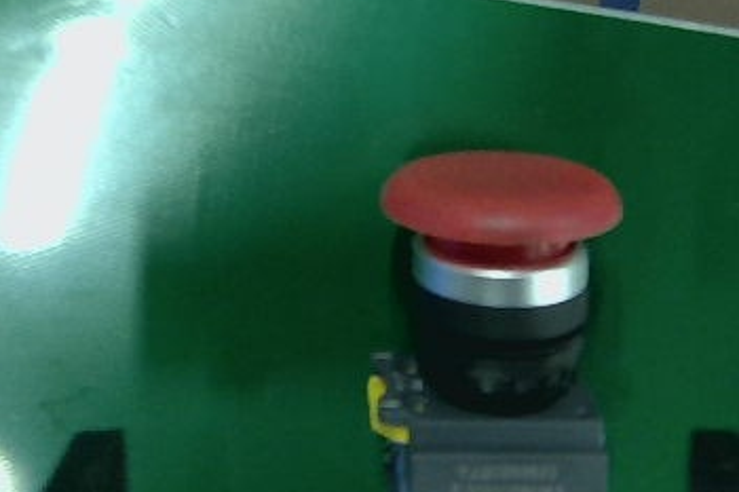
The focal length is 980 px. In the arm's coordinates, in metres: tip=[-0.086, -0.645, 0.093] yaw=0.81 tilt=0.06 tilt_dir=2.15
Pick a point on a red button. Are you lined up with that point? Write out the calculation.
Red button: pixel (535, 205)
Going straight down, the gripper lands at: (412, 432)
Offset right in the picture ≈ 0.021 m
Offset up in the picture ≈ 0.039 m
Picture right, in the arm's axes = (cos(yaw), sin(yaw)) = (cos(0.81), sin(0.81)) = (0.689, 0.724)
Picture up, in the arm's axes = (-sin(yaw), cos(yaw)) = (-0.724, 0.689)
Move = offset right × picture right + offset up × picture up = 0.021 × (0.689, 0.724) + 0.039 × (-0.724, 0.689) = (-0.014, 0.042) m
New position = tip + move = (-0.086, -0.645) + (-0.014, 0.042) = (-0.100, -0.603) m
Distance to move = √((-0.014)² + 0.042²) = 0.044 m
Lined up (within 0.02 m)? 0.044 ≥ 0.02, so no
